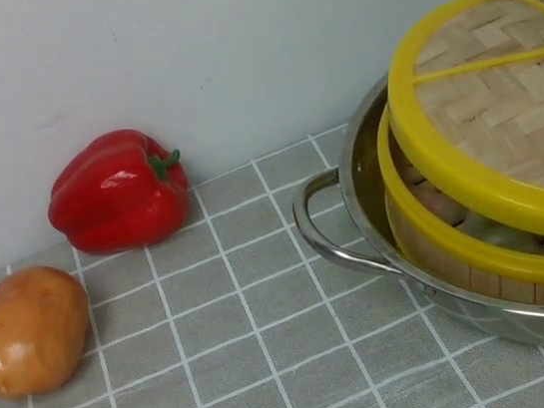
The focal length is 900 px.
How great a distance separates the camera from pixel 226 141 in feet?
2.204

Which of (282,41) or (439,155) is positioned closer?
(439,155)

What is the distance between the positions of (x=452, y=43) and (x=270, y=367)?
218 mm

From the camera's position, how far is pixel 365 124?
569 millimetres

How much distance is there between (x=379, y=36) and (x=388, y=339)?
0.250 meters

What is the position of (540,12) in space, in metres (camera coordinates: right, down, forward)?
(0.158, -0.113, 0.529)

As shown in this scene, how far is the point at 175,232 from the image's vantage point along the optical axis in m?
0.640

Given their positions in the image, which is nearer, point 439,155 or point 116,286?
point 439,155

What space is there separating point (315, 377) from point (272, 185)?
18.2cm

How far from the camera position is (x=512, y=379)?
18.83 inches

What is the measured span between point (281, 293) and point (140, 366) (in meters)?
0.098

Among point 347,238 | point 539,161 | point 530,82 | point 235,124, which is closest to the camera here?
point 539,161

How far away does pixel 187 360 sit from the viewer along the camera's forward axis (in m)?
0.549

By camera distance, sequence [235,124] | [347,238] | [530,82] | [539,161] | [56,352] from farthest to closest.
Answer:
1. [235,124]
2. [347,238]
3. [56,352]
4. [530,82]
5. [539,161]

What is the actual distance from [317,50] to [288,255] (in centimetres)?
15.8

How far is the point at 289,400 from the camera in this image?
0.507 metres

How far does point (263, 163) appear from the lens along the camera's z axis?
0.676m

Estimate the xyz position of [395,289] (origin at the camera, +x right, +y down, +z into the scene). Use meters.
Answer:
(0.076, 0.053, 0.549)

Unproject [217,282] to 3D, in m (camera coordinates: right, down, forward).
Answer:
(-0.036, 0.052, 0.593)

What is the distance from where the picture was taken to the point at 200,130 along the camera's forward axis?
660 mm

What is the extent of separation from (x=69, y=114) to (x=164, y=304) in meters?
0.143

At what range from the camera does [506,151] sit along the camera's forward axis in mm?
452

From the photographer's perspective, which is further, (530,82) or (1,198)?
(1,198)
